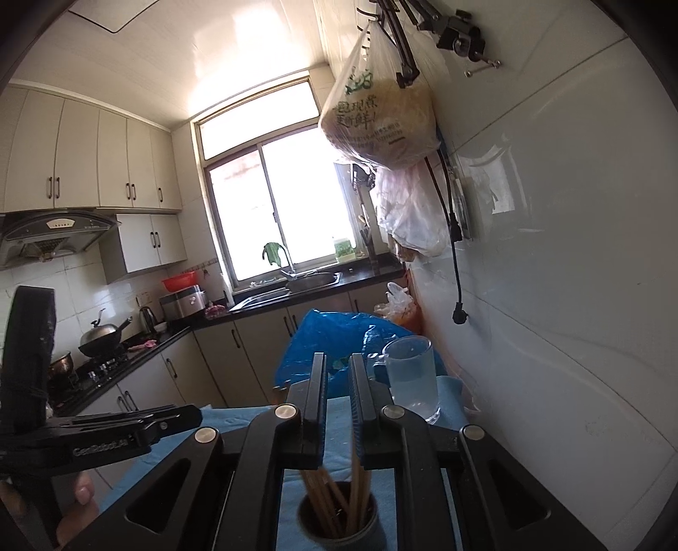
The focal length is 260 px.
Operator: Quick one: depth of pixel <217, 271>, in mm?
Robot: Maybe 2039 millimetres.
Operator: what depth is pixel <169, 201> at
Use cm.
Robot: 175.8 centimetres from the camera.
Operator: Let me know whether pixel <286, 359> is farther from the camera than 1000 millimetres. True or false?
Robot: False
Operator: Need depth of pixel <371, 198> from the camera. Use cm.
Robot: Maybe 166.4 centimetres.
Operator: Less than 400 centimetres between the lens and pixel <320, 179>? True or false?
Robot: True
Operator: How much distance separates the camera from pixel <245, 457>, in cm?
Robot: It's roughly 5.7 centimetres from the lens.
